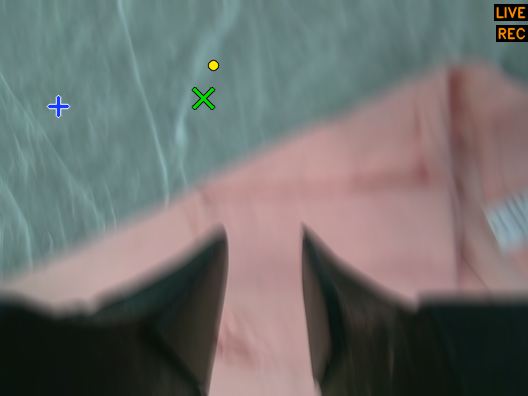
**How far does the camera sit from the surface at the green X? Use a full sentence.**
Looking through the camera, the surface at the green X is about 27.2 centimetres away.

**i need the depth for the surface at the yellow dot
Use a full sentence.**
The surface at the yellow dot is at a depth of 26.2 centimetres.

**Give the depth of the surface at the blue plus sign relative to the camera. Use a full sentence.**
From the lens, the surface at the blue plus sign is about 34.6 centimetres away.

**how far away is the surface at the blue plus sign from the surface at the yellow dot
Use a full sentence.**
The distance from the surface at the yellow dot to the surface at the blue plus sign is 18.8 centimetres.

